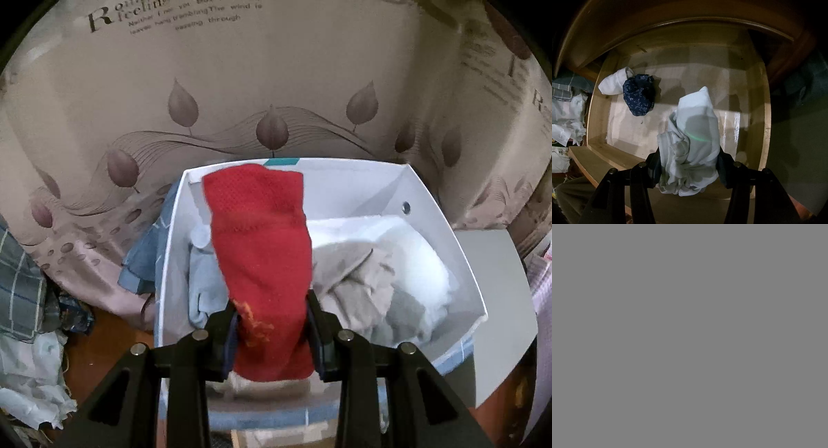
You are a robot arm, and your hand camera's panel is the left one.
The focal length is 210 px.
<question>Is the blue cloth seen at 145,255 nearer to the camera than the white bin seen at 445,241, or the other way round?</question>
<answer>white bin</answer>
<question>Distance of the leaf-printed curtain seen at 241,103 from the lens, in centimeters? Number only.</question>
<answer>29.1</answer>
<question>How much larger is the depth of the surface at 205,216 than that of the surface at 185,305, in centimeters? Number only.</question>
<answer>10.3</answer>
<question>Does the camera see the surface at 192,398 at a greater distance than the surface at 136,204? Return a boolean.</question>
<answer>False</answer>
